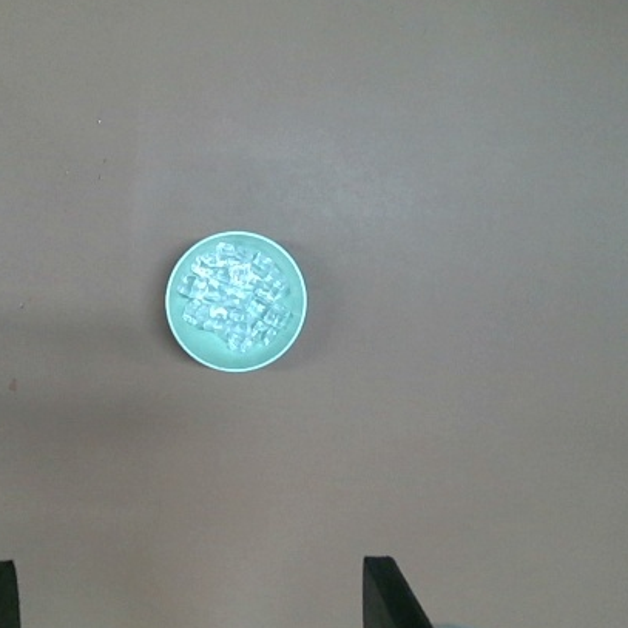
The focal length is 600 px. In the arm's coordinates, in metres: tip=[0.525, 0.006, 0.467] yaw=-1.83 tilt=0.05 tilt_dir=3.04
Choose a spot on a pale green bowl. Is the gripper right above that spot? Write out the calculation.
Pale green bowl: pixel (201, 343)
Spot straight below the gripper: (211, 338)
Gap right in the image ≈ -0.010 m
Gap up in the image ≈ -0.004 m
Image right, in the arm's axes = (cos(yaw), sin(yaw)) = (cos(-1.83), sin(-1.83)) = (-0.256, -0.967)
Image up, in the arm's axes = (-sin(yaw), cos(yaw)) = (0.967, -0.256)
Move = gap right · image right + gap up · image up = -0.010 · (-0.256, -0.967) + (-0.004) · (0.967, -0.256) = (-0.001, 0.011) m
Target = tip + move = (0.525, 0.006) + (-0.001, 0.011) = (0.524, 0.017) m
Length of the move = √((-0.001)² + 0.011²) = 0.011 m
Lined up (within 0.02 m)? 0.011 < 0.02, so yes
